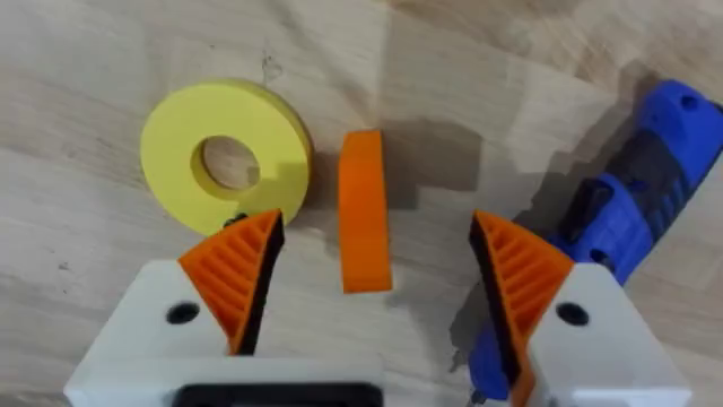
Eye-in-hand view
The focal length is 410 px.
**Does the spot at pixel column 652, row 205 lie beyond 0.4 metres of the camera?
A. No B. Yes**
A.

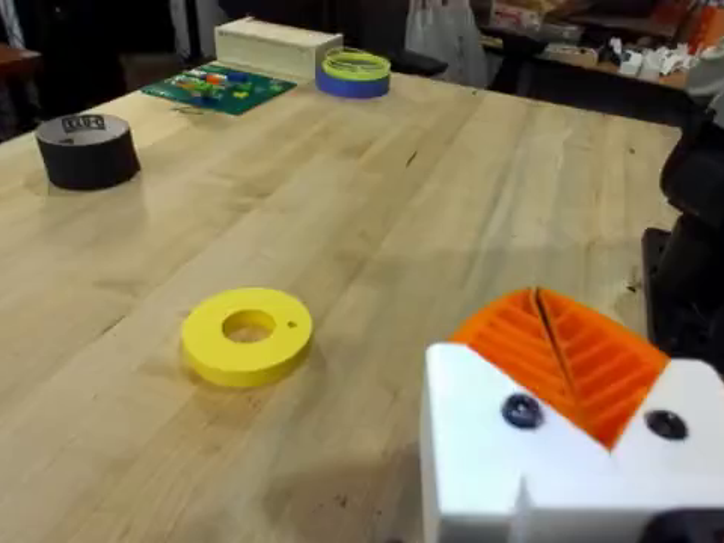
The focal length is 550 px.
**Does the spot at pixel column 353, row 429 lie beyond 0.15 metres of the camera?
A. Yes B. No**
A.

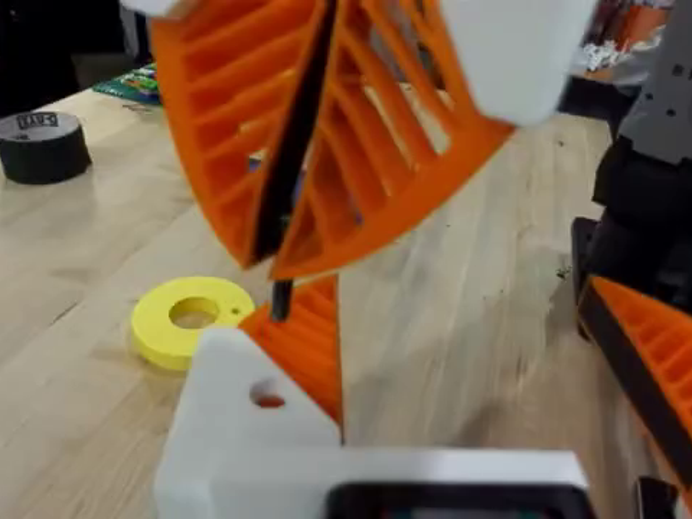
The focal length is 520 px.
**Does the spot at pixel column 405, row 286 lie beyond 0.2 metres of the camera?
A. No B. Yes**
B.

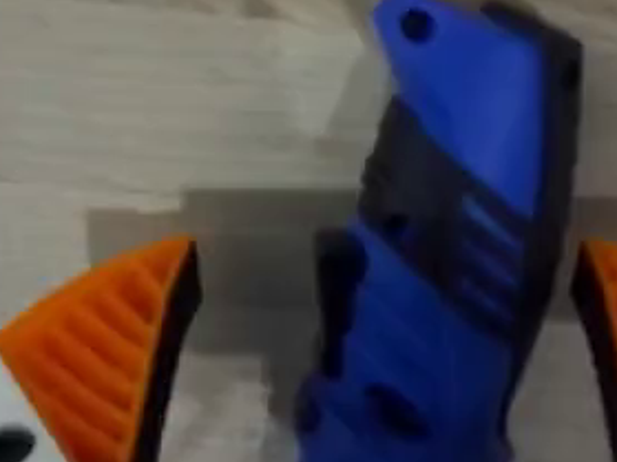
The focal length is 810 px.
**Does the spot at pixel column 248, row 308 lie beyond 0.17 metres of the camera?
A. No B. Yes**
B.

